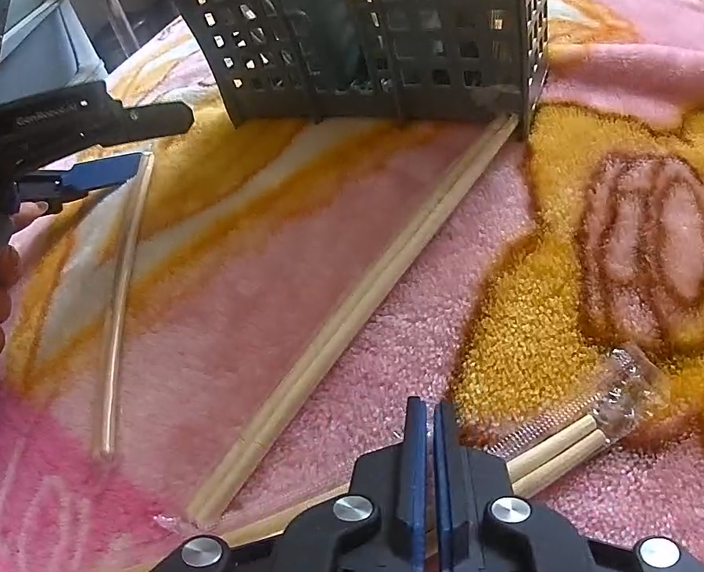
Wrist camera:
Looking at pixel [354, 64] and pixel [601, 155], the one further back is pixel [354, 64].
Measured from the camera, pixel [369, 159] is 21 centimeters away.
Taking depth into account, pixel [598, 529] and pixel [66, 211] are 34 centimeters apart.
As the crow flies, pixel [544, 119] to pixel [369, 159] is 8 centimeters.
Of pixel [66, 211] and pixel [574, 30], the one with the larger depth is pixel [66, 211].
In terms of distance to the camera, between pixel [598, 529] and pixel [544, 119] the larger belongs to pixel [544, 119].
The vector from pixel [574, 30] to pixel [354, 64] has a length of 14 centimeters.
